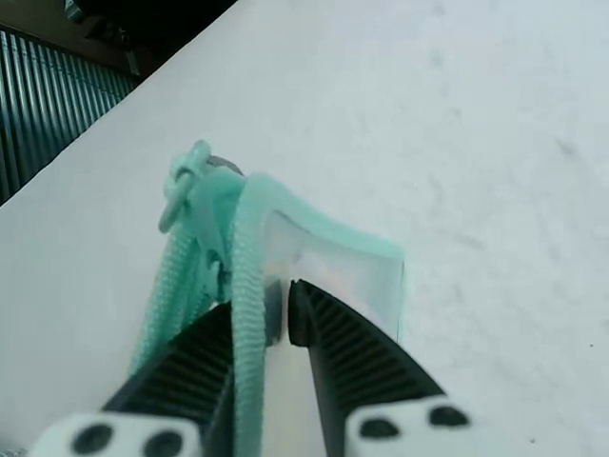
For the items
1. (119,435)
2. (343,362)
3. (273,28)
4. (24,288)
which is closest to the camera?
(119,435)

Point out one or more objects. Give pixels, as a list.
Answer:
- pouch (333, 271)

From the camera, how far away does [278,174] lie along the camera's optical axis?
12.42 inches

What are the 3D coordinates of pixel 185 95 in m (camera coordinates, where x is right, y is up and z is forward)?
(-0.107, 0.112, 0.361)

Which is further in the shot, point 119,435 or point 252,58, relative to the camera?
point 252,58

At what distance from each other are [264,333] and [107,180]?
0.341 m

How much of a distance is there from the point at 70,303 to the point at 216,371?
379 millimetres

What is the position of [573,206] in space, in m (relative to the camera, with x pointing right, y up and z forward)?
(0.140, 0.012, 0.231)

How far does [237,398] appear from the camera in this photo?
3.80 inches

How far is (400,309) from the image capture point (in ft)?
0.874

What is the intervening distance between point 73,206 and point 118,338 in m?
0.138

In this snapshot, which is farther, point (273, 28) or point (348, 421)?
point (273, 28)

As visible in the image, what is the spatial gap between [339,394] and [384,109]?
0.226 metres

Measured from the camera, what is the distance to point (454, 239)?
0.257m

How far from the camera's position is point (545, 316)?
0.765 ft

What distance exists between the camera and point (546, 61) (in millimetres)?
242

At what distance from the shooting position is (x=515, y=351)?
0.783ft

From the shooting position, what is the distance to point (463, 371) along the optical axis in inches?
9.81
